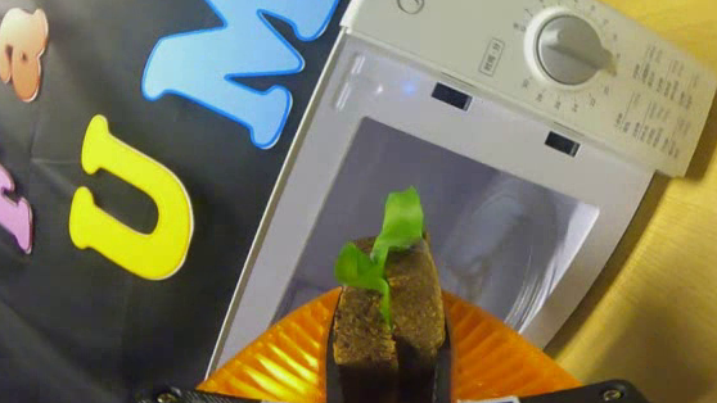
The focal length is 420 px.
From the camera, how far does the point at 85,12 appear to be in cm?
63.6

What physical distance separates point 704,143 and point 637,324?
0.15m

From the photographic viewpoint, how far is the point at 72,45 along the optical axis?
2.166ft

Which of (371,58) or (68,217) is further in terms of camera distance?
(68,217)

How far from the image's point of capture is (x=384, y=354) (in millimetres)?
100

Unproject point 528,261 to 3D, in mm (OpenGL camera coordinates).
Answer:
(133, -59, -315)

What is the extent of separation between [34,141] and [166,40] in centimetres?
44.7

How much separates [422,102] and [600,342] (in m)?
0.23

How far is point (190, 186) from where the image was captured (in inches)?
27.80

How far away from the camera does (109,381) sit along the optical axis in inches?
33.95

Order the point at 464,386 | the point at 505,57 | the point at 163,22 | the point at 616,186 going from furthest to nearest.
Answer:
the point at 163,22 > the point at 616,186 > the point at 505,57 > the point at 464,386

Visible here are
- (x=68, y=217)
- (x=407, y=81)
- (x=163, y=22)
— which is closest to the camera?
(x=407, y=81)

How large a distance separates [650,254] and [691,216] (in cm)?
4.3

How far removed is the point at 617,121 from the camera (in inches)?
7.72

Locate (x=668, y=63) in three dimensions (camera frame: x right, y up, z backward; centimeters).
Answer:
(17.8, 8.2, -18.1)

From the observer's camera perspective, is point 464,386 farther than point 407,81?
No

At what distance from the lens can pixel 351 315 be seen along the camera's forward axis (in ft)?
0.36

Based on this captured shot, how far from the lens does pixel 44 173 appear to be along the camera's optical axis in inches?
29.48

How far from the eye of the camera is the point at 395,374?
3.89 inches

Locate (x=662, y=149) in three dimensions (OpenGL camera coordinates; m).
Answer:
(0.180, 0.027, -0.202)

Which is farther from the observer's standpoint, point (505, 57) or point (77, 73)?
point (77, 73)

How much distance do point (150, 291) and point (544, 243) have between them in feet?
2.49

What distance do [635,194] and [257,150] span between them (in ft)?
1.85
